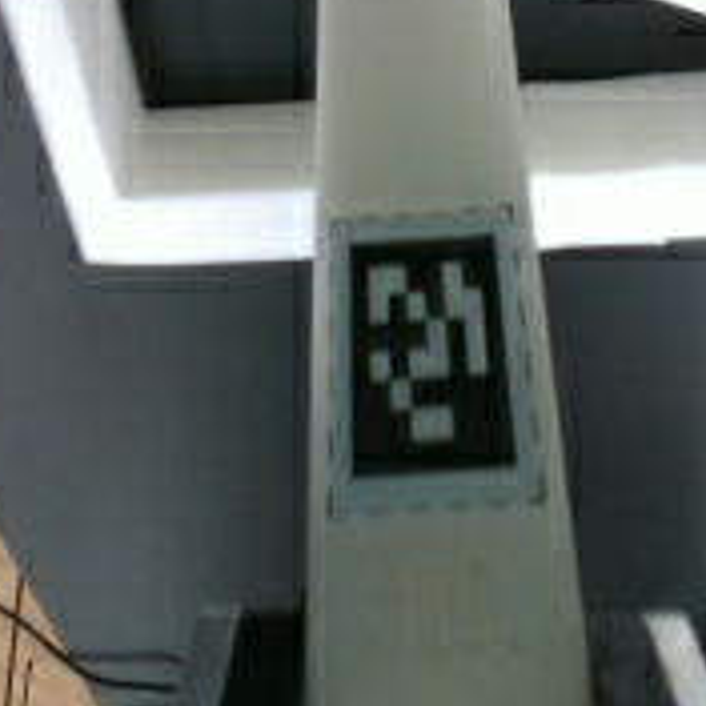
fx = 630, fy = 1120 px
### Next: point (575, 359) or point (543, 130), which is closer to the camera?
point (543, 130)

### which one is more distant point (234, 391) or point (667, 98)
point (234, 391)

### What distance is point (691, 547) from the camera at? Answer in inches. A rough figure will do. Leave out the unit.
15

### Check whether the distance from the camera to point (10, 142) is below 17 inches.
Yes.

